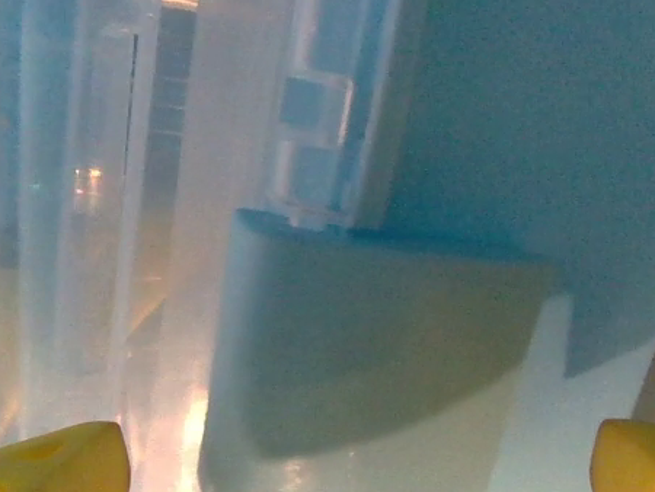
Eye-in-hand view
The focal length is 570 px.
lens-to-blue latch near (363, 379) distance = 81 millimetres
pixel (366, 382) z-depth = 81 millimetres
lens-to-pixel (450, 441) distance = 90 millimetres
